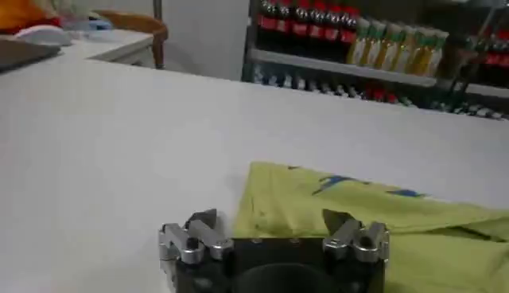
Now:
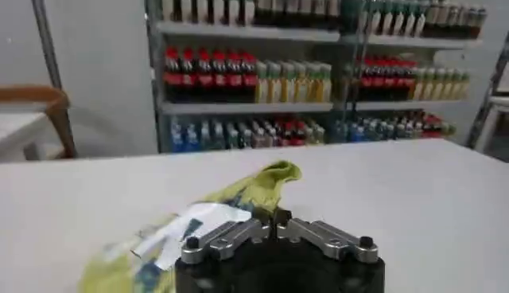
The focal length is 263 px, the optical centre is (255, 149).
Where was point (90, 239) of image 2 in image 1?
[193, 134]
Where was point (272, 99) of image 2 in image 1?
[366, 62]
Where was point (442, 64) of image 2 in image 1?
out of view
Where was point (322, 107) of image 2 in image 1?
[422, 82]
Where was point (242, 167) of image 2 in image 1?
[338, 111]
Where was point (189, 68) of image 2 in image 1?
[286, 13]
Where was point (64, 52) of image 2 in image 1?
out of view
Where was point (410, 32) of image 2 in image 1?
out of view
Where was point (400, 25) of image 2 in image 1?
out of view
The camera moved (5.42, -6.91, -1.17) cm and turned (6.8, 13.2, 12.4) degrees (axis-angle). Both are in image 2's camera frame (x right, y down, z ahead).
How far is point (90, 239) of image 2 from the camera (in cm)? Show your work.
Match in image 1: (193, 134)
Lens distortion: small
Corrected for the turn = (193, 134) rotated by (-6.8, -13.2, -12.4) degrees = (126, 187)
Parallax in y = 187 - 239 = -52 px
Pixels from centre = 187 - 149 = 38 px
Depth = (focal length * move down - pixels from centre * move ahead) / parallax = (263 * (-6.91) - 38 * (-1.17)) / (-52) = (-1817.33 - (-44.46)) / (-52) = -1772.87 / (-52) = 34.1 cm
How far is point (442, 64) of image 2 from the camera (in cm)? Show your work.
Match in image 1: out of view, so can't triangulate
Depth by eye ≈ 192.0 cm
